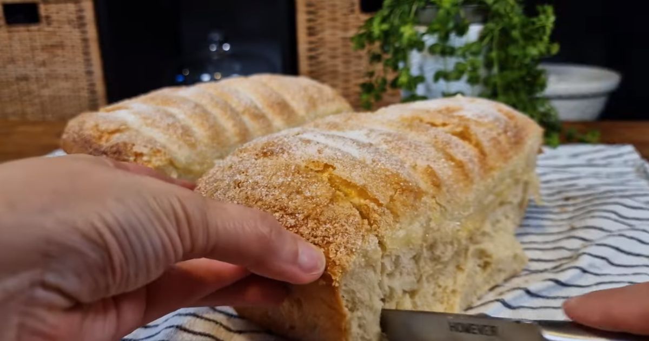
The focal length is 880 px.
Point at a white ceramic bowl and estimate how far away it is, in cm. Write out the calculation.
Location: (580, 90)
Edges: (545, 89), (614, 90)
Size in the image = √((614 - 545)² + (90 - 89)²) = 69 px
Actual size ≈ 11.8 cm
Distance from the camera = focal length × actual size / size in the image = 880 × 11.8 / 69 = 150.5 cm
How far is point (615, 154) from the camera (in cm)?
129.1
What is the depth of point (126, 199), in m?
0.699
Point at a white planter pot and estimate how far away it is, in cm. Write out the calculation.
Location: (441, 64)
Edges: (406, 96), (477, 23)
Size in the image = √((477 - 406)² + (96 - 23)²) = 102 px
Actual size ≈ 15.4 cm
Distance from the camera = focal length × actual size / size in the image = 880 × 15.4 / 102 = 132.9 cm
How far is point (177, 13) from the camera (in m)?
1.892
